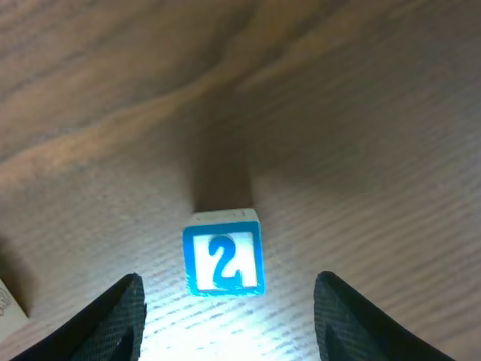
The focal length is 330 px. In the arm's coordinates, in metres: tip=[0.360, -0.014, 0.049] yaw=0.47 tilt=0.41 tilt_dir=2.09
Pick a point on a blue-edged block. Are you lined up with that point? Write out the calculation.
Blue-edged block: pixel (222, 244)
Spot straight below the gripper: (227, 269)
Offset right in the picture ≈ -0.002 m
Offset up in the picture ≈ 0.010 m
Picture right, in the arm's axes = (cos(yaw), sin(yaw)) = (cos(0.47), sin(0.47)) = (0.892, 0.453)
Picture up, in the arm's axes = (-sin(yaw), cos(yaw)) = (-0.453, 0.892)
Move = offset right × picture right + offset up × picture up = -0.002 × (0.892, 0.453) + 0.010 × (-0.453, 0.892) = (-0.006, 0.008) m
New position = tip + move = (0.360, -0.014) + (-0.006, 0.008) = (0.354, -0.006) m
Distance to move = √((-0.006)² + 0.008²) = 0.010 m
Lined up (within 0.02 m)? 0.010 < 0.02, so yes
